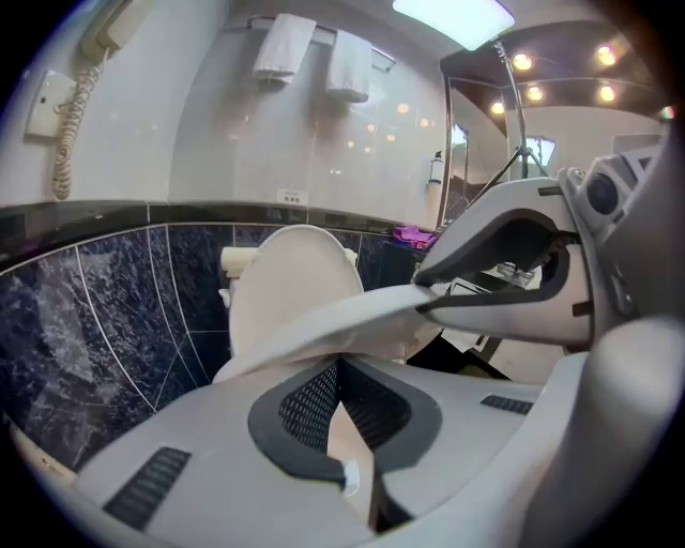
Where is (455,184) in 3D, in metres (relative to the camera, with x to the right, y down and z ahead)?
(0.680, -0.518, 0.757)

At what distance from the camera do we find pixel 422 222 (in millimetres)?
746

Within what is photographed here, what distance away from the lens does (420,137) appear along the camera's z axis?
581 millimetres

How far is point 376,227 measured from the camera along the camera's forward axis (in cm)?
65.1

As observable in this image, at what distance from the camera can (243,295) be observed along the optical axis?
0.32 m

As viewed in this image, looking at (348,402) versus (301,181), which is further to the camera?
(301,181)

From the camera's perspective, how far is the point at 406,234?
639mm

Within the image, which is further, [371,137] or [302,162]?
[371,137]

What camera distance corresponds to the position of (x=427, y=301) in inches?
3.63

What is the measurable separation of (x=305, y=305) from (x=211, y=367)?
0.63m

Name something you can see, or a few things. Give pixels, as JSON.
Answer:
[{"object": "seat", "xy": [321, 328]}]

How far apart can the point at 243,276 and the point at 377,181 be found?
22.79 inches

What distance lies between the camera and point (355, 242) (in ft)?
2.09

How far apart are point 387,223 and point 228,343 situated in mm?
842

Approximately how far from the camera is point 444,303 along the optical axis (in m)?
0.08

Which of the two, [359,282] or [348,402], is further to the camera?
[359,282]

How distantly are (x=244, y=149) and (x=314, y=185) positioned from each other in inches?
9.87

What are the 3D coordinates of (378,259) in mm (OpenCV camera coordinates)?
(176, -61, 711)
